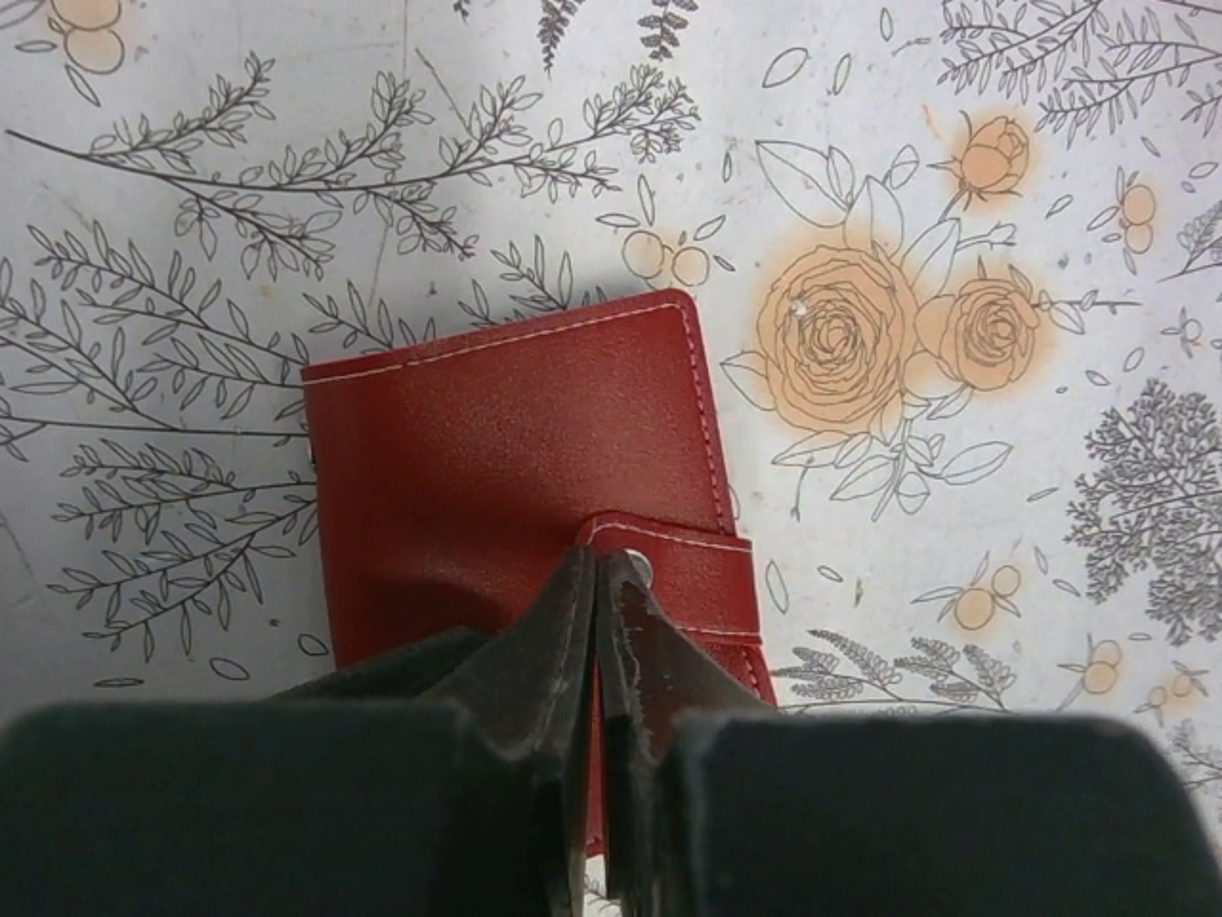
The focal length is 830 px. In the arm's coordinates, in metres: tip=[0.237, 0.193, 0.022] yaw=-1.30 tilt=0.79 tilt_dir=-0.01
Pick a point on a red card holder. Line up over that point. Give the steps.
Red card holder: at (516, 440)
Spot straight below the gripper: (567, 543)
Offset right in the image ≈ -0.012 m
Offset up in the image ≈ 0.023 m
Image right, in the arm's axes = (cos(yaw), sin(yaw)) = (cos(-1.30), sin(-1.30)) = (0.267, -0.964)
Image up, in the arm's axes = (-sin(yaw), cos(yaw)) = (0.964, 0.267)
Move = offset right × image right + offset up × image up = -0.012 × (0.267, -0.964) + 0.023 × (0.964, 0.267) = (0.019, 0.018) m
Goal = tip + move = (0.237, 0.193) + (0.019, 0.018) = (0.256, 0.211) m
Length of the move = √(0.019² + 0.018²) = 0.026 m
Lined up before the move (within 0.02 m)? 0.026 ≥ 0.02, so no
